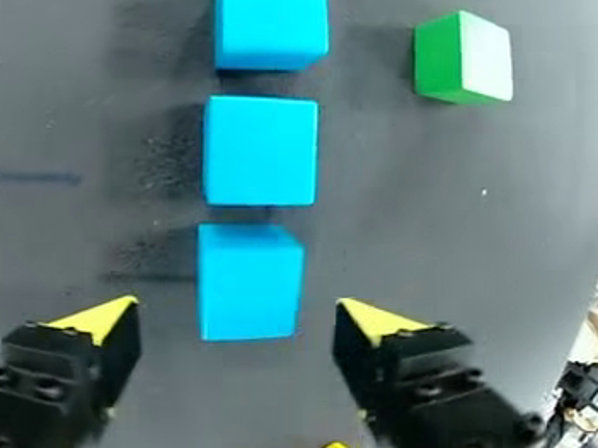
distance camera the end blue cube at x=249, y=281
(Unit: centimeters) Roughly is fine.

10 centimeters.

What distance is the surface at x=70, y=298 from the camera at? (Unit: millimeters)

117 millimeters.

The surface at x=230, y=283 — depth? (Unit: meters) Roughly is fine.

0.10 meters.

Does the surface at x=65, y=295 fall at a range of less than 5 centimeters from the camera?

No.

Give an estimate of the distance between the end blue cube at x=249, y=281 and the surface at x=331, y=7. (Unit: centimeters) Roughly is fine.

10 centimeters.

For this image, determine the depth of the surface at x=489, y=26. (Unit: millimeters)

109 millimeters.

